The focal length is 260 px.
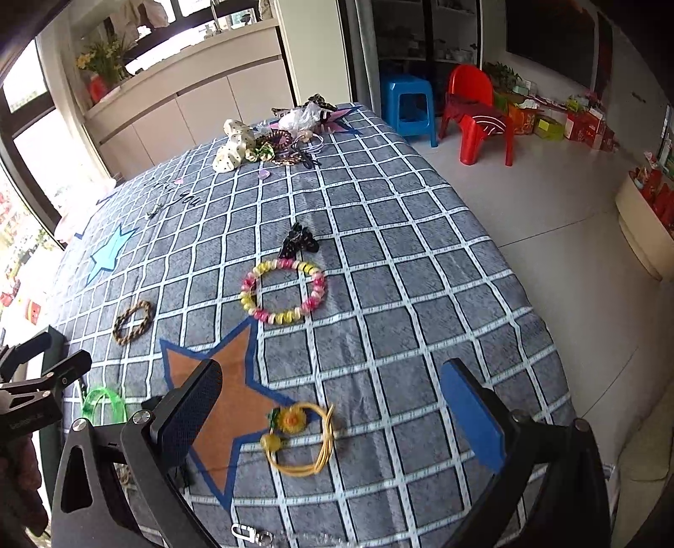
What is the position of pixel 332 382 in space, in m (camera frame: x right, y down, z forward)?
(0.002, 0.065, 0.170)

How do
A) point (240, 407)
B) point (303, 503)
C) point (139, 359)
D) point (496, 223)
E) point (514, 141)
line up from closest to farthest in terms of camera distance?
1. point (303, 503)
2. point (240, 407)
3. point (139, 359)
4. point (496, 223)
5. point (514, 141)

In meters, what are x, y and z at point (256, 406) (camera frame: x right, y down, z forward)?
(-0.053, 0.084, 0.167)

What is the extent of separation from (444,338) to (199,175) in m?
0.43

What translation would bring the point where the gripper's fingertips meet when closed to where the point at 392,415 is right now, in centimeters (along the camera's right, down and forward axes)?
(4.0, 4.6, 2.2)

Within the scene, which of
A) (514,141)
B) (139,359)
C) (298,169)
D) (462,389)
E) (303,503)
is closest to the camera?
(462,389)

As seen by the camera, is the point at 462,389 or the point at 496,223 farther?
the point at 496,223

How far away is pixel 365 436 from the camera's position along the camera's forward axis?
146 millimetres

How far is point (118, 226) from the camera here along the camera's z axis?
0.35 meters

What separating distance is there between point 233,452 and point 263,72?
1.43 m

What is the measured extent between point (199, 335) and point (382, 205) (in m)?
0.22

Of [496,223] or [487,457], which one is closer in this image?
[487,457]

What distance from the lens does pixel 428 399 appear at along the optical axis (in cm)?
15.3

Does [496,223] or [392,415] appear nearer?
[392,415]

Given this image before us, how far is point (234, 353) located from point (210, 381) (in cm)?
10.3

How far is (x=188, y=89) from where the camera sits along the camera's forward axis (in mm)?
861

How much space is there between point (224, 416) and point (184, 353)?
7.0 centimetres

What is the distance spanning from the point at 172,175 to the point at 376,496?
22.32 inches

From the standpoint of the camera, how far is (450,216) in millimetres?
241

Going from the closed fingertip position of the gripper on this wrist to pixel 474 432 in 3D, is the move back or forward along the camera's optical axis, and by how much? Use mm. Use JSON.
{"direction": "back", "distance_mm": 61}

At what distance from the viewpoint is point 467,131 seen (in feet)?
3.50

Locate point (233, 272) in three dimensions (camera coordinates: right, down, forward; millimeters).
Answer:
(-93, -15, 238)

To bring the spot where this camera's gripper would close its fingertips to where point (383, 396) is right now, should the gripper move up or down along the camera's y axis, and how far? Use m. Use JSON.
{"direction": "down", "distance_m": 0.035}

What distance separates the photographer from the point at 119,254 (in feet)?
0.98

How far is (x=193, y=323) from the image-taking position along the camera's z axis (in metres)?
0.21

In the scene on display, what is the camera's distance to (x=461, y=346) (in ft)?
0.55

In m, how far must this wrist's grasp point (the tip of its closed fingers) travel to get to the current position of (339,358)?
0.05
